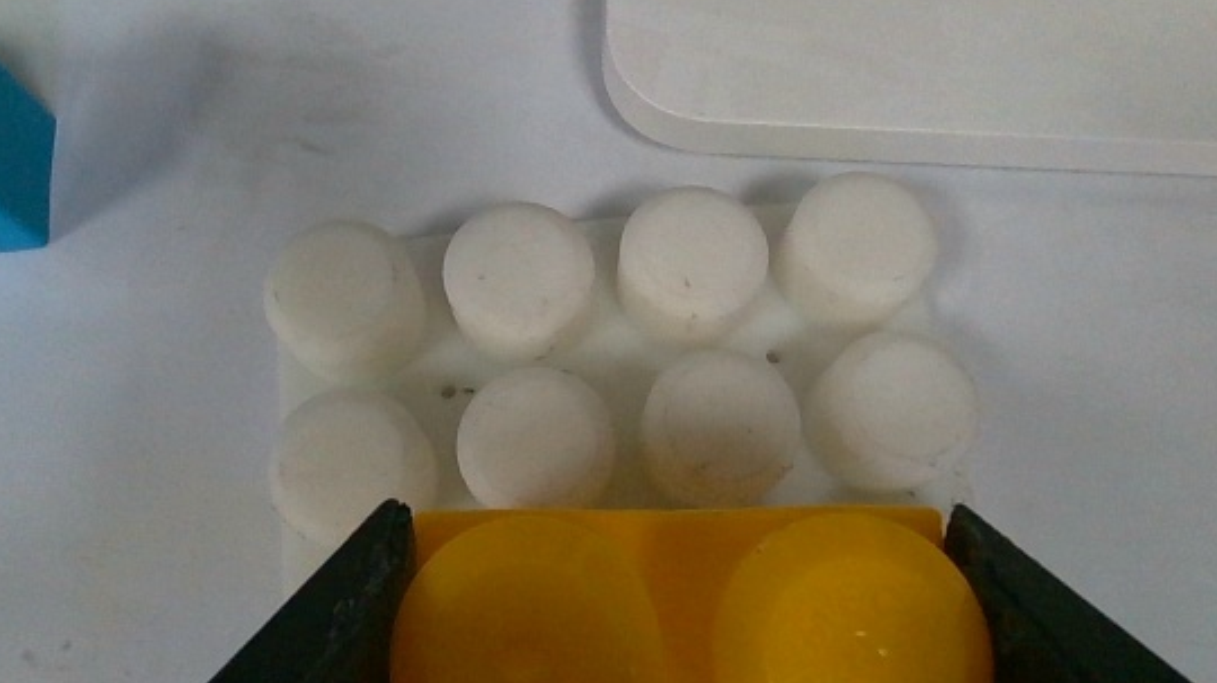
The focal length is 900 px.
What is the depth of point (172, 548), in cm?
16.2
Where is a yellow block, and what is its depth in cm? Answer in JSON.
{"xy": [762, 648], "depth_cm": 8.2}
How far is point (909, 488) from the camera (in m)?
0.154
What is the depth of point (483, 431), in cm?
14.8
